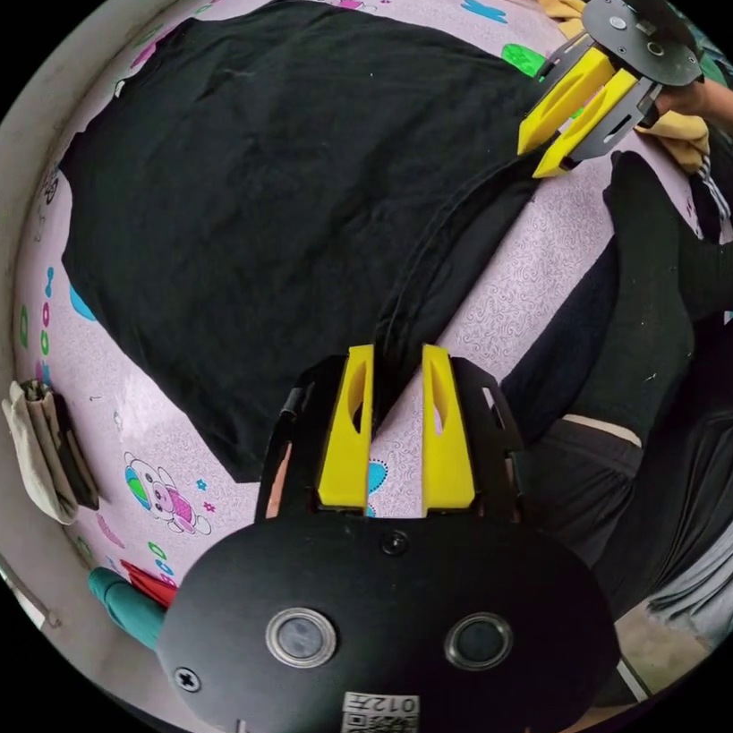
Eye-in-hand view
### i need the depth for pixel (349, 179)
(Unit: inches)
approx. 6.4 in

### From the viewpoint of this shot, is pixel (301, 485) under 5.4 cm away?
nope

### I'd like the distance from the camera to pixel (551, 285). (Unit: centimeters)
approx. 18.0 cm

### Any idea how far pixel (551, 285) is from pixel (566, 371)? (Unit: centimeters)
approx. 7.8 cm

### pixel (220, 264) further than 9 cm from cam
yep

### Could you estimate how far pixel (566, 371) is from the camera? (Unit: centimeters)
approx. 17.7 cm

